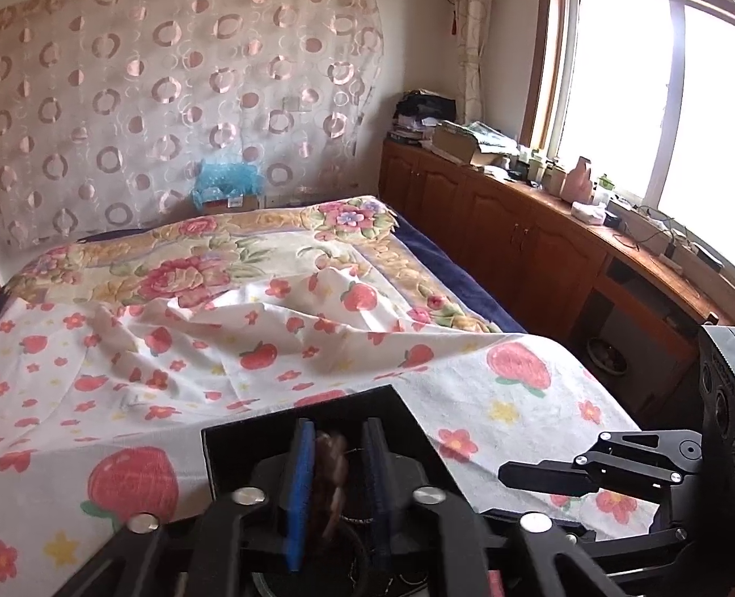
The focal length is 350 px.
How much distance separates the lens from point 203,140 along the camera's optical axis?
1578 mm

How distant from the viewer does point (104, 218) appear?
1457 mm

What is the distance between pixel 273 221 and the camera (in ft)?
3.93

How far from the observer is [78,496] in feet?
0.51

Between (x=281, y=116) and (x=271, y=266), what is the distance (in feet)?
3.88

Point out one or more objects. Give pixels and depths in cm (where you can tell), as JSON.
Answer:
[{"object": "floral blanket", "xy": [203, 263], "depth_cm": 96.5}, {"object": "window", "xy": [680, 98]}]

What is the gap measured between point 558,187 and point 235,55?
1716 millimetres

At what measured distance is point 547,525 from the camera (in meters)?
0.06

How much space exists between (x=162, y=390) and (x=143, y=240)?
0.76 metres

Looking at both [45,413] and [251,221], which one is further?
[251,221]

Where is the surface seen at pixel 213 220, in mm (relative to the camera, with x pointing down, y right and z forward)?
(-294, -546, 1154)

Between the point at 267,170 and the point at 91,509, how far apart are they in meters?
1.93

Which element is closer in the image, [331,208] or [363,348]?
[363,348]

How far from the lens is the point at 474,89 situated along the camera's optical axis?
171.9cm

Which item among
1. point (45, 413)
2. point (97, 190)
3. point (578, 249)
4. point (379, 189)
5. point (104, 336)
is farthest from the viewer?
point (379, 189)

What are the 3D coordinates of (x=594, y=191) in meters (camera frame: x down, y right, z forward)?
(-0.516, 1.034, 1.297)

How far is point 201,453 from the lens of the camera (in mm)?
216

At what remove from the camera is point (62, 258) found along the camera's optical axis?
2.738ft
